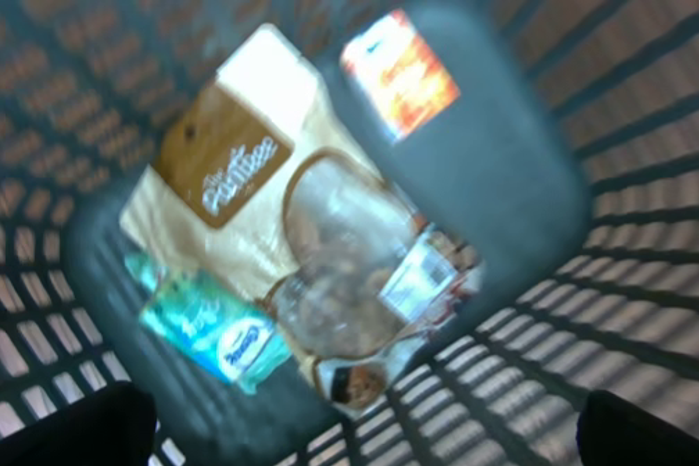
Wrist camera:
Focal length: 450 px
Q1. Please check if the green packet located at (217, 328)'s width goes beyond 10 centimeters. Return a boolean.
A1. False

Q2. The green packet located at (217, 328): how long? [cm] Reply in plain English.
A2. About 12.3 centimeters.

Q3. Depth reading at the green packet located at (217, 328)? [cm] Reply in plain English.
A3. 27.8 centimeters, roughly.

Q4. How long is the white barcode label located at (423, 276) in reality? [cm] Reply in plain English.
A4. close to 5.0 centimeters

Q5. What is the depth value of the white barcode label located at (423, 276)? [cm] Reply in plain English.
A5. The white barcode label located at (423, 276) sits about 30.4 centimeters away.

